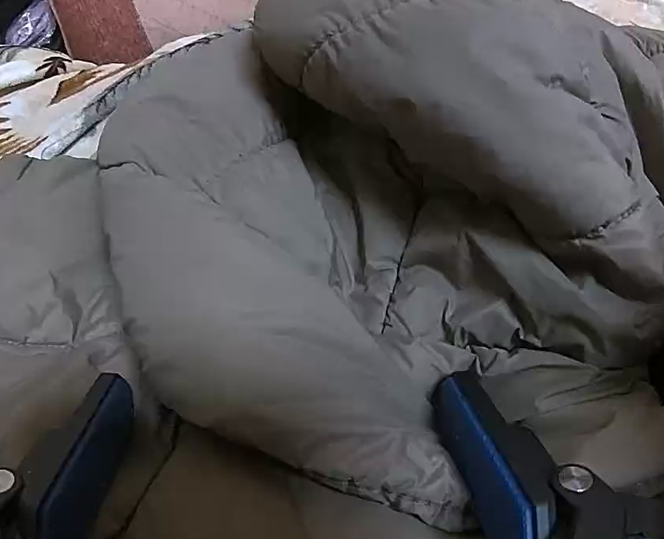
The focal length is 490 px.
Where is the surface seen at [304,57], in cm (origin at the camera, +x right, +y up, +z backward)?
(-0.6, 5.6, -12.0)

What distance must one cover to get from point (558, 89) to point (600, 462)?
3.36 inches

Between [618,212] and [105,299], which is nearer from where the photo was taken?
[618,212]

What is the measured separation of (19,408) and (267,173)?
92 millimetres

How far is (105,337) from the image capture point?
0.117m

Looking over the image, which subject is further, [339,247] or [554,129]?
[339,247]

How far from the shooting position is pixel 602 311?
103mm

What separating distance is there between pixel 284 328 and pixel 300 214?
0.040 metres

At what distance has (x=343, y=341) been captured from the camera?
0.103 metres

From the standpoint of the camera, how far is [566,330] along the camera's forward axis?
0.107 meters

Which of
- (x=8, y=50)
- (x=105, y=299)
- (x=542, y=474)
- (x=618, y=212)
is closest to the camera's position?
(x=542, y=474)

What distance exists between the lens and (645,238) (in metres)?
0.098

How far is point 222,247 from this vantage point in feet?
0.373

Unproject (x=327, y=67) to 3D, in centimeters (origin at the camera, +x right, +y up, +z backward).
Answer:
(-0.1, 5.0, -11.5)

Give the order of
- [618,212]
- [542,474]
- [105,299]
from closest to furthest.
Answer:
1. [542,474]
2. [618,212]
3. [105,299]

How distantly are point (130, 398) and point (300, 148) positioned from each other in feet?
0.281

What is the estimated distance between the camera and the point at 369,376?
0.328ft

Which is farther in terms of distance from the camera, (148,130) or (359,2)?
(148,130)

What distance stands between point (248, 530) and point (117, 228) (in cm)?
8.4

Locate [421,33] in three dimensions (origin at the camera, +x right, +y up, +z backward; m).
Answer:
(0.021, 0.054, -0.102)

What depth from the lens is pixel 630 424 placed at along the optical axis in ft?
0.319

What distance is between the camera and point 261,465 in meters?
0.096

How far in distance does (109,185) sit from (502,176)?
0.106 m
